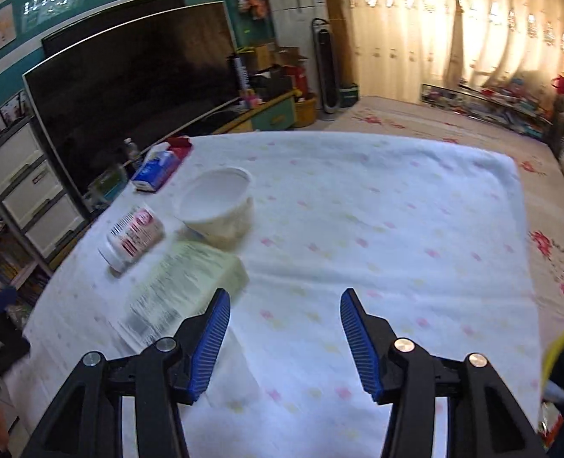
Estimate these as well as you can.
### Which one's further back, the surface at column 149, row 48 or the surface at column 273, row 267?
surface at column 149, row 48

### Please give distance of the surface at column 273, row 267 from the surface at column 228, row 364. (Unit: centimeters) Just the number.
10.0

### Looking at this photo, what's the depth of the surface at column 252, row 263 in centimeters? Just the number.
25.3

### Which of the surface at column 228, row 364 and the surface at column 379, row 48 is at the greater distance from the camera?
surface at column 379, row 48

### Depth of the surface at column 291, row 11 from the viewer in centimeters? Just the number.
174.4

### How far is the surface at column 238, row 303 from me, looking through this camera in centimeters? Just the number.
22.4

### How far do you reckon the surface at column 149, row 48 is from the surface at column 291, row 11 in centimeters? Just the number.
136.2

